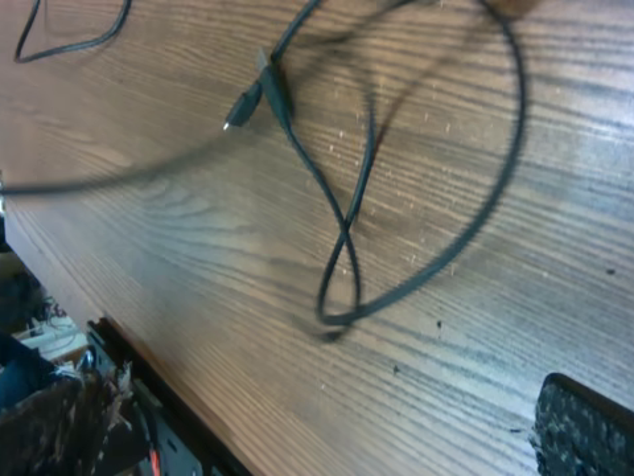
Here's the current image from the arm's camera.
Which one is more distant from the lens: the spot at pixel (455,398) or the spot at pixel (278,324)? Use a full sentence.
Measured from the camera, the farther of the spot at pixel (455,398) and the spot at pixel (278,324) is the spot at pixel (278,324).
how far away is the spot at pixel (460,314) from the camera in this shot
Measure in centimetres. Use a full sentence.
In this image, the depth of the spot at pixel (460,314) is roughly 21.1 centimetres.
For this image, determine the depth of the spot at pixel (540,217). Measure in centimetres. Use a full sentence.
The spot at pixel (540,217) sits 18.0 centimetres from the camera.
What is the Euclidean distance between the spot at pixel (396,98) and the spot at pixel (278,324) in centimetres? Use a full sentence.
A straight line from the spot at pixel (396,98) to the spot at pixel (278,324) would be 17.3 centimetres long.
Estimate how far from the lens the spot at pixel (192,27) is. Measure in centimetres. Use a full sentence.
The spot at pixel (192,27) lies at roughly 32.4 centimetres from the camera.
Estimate how far from the lens the spot at pixel (428,327) is. Measure in centimetres. Use a full sentence.
Relative to the camera, the spot at pixel (428,327) sits at a depth of 22.4 centimetres.
Report the point-to-point distance between the spot at pixel (428,327) and the spot at pixel (460,314). Measure in centimetres. Use a full sentence.
Measured point to point, the spot at pixel (428,327) and the spot at pixel (460,314) are 2.0 centimetres apart.
How far is the spot at pixel (396,98) from me, looking through this camera in centimetres? Use a full sentence.
The camera is separated from the spot at pixel (396,98) by 21.8 centimetres.
